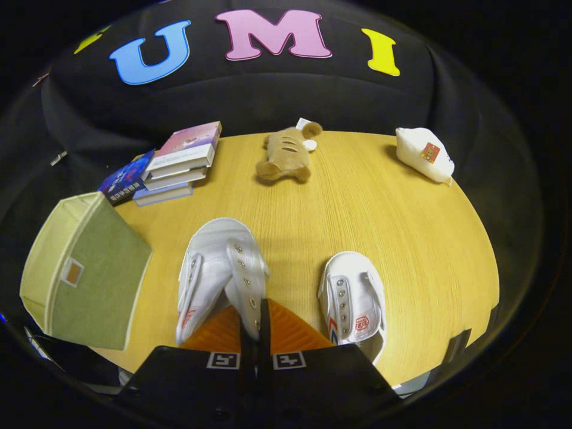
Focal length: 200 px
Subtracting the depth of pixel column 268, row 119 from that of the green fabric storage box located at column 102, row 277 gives -18.0 inches.
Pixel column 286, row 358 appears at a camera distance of 2.3 inches.
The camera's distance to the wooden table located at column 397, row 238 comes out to 12.4 inches.
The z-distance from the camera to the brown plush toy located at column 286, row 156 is 16.1 inches.
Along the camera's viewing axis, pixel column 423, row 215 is 13.6 inches out.
